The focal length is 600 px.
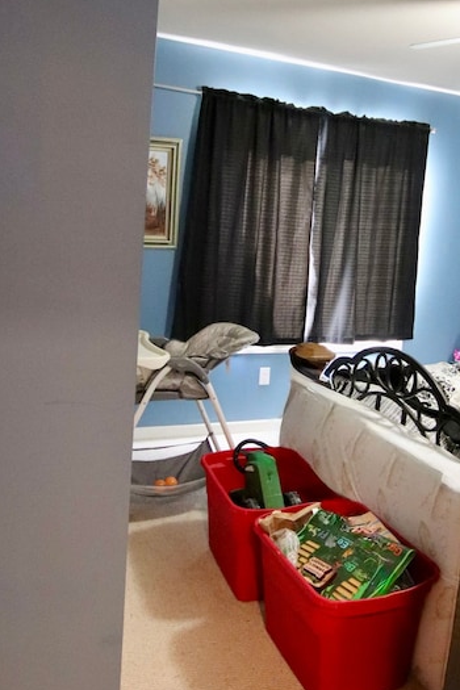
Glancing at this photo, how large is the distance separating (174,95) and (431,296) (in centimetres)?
228

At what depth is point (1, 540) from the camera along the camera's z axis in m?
1.31

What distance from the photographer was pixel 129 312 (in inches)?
50.5

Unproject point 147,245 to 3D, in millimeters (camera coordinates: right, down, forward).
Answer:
(-469, -589, 3467)

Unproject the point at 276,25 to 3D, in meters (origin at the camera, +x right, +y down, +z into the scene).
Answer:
(0.23, -1.60, 2.80)

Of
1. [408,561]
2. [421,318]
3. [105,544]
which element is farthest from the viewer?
[421,318]

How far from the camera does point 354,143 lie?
11.9 feet

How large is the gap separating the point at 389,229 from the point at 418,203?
280mm

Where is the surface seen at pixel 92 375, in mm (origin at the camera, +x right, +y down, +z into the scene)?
(-279, 55, 1289)

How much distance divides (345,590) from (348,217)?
8.20 ft

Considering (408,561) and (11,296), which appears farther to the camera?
(408,561)

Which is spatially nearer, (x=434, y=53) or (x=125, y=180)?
(x=125, y=180)

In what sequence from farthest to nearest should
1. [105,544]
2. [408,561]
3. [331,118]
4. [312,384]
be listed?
[331,118], [312,384], [408,561], [105,544]

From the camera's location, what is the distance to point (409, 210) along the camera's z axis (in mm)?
3849

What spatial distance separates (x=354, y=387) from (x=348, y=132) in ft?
6.09

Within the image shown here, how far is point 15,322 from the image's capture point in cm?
122

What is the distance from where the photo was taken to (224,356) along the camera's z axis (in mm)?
2848

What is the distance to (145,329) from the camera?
11.8ft

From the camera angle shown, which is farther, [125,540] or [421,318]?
[421,318]

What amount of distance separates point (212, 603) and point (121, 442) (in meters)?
1.23

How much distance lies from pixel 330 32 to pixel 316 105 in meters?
0.77

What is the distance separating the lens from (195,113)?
3379 millimetres

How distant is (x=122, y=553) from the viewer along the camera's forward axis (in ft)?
4.57
